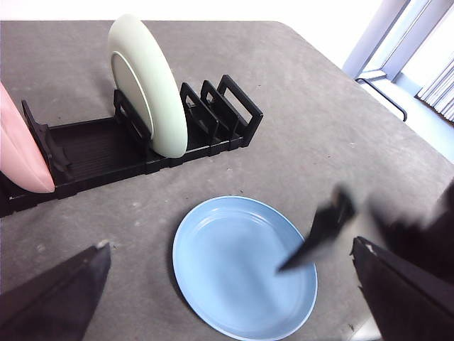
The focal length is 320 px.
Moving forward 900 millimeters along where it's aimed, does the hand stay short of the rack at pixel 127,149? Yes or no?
no
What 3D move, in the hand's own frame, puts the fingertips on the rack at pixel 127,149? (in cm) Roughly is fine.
left 16 centimeters, down 7 centimeters, forward 38 centimeters
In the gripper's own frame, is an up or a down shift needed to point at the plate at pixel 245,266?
down
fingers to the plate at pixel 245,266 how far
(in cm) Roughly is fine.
about 33 centimeters
